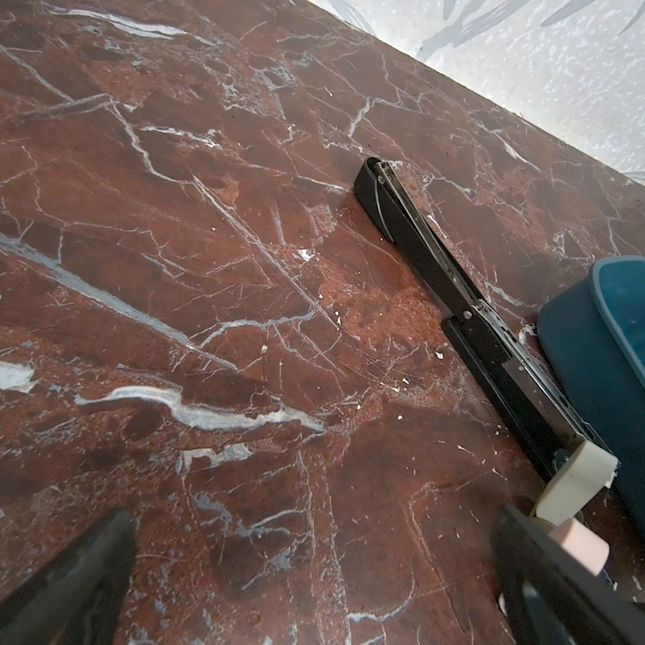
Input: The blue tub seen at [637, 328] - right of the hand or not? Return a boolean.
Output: True
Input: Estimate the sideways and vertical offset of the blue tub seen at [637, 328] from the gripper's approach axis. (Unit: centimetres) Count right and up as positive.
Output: 33.9, -8.5
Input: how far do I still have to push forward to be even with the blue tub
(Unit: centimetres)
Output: 26.3
